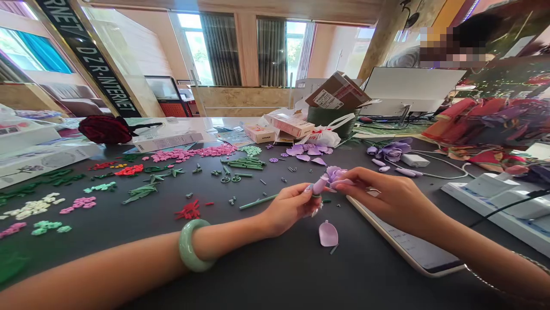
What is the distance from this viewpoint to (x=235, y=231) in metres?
0.18

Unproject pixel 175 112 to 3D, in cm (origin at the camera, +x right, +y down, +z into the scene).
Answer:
(-249.8, -145.9, 341.8)

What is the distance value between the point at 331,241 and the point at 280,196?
11.8 cm

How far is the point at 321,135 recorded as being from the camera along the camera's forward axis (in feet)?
1.86

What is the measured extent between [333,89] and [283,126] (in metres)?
0.30

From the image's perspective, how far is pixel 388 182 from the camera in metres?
0.15

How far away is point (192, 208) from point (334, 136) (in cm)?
56.2

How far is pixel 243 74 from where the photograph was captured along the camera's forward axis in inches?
84.01

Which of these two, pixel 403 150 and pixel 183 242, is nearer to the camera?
pixel 183 242

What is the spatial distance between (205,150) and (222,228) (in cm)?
40.9

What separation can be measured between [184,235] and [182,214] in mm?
116

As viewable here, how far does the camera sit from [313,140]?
56.8cm

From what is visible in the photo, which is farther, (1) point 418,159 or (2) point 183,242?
(1) point 418,159

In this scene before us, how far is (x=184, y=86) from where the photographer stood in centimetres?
382.1

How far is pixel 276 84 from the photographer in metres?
2.35

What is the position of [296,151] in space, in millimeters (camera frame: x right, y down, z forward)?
(82, -19, 497)

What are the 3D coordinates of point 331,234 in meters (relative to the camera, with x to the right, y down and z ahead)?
(0.092, 0.169, 0.217)

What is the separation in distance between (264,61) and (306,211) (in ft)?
9.27

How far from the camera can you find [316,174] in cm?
37.9

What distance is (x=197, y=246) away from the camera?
0.16 m
